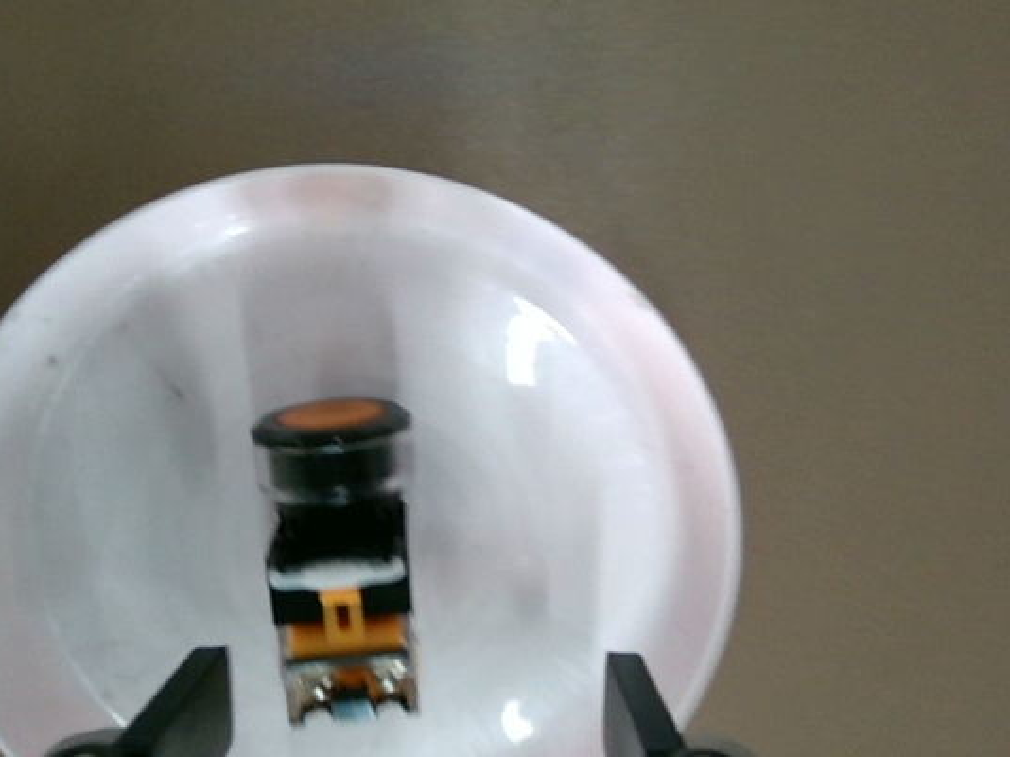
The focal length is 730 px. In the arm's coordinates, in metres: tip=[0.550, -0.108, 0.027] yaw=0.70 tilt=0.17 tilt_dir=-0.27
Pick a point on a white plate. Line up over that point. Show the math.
White plate: at (99, 517)
Going straight down, the gripper lands at: (423, 676)
Gap right in the image ~ -0.076 m
Gap up in the image ~ 0.031 m
Image right, in the arm's axes = (cos(yaw), sin(yaw)) = (cos(0.70), sin(0.70)) = (0.765, 0.644)
Image up, in the arm's axes = (-sin(yaw), cos(yaw)) = (-0.644, 0.765)
Move = gap right * image right + gap up * image up = -0.076 * (0.765, 0.644) + 0.031 * (-0.644, 0.765) = (-0.078, -0.025) m
Target = tip + move = (0.550, -0.108) + (-0.078, -0.025) = (0.472, -0.133) m
Distance to move = sqrt((-0.078)**2 + (-0.025)**2) = 0.082 m
Lined up before the move (within 0.02 m)? 0.082 >= 0.02, so no
